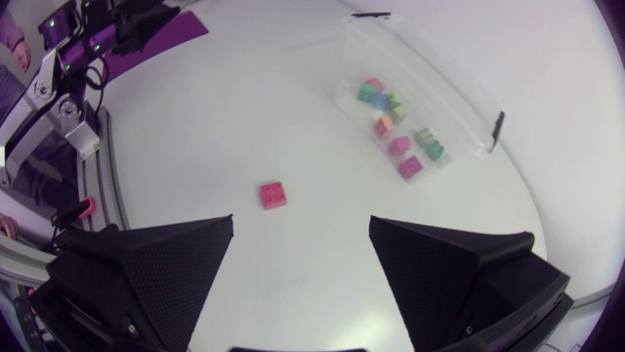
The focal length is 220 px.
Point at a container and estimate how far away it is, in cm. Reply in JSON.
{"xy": [439, 88], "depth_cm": 35.7}
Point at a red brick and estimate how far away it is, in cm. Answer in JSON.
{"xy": [273, 196], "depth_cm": 30.9}
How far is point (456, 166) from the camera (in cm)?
40.9
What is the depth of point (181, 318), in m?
0.052
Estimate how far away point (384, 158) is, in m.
0.388
